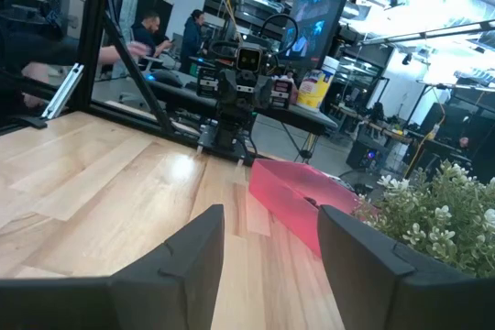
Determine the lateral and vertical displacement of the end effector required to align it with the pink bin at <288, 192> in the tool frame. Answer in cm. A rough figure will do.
Shift 6 centimetres right and 18 centimetres down.
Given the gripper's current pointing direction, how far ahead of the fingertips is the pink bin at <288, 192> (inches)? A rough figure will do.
Estimated 15 inches.
